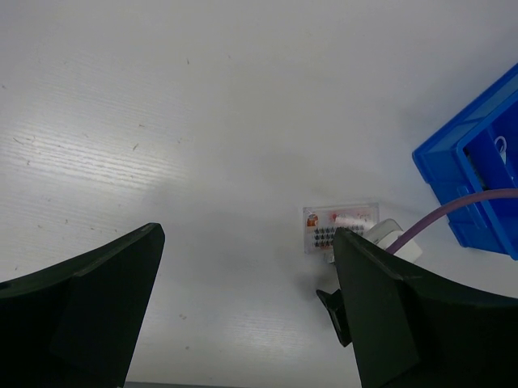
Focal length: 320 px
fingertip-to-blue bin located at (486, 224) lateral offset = 326 mm right.
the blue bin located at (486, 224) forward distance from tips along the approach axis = 173 mm.
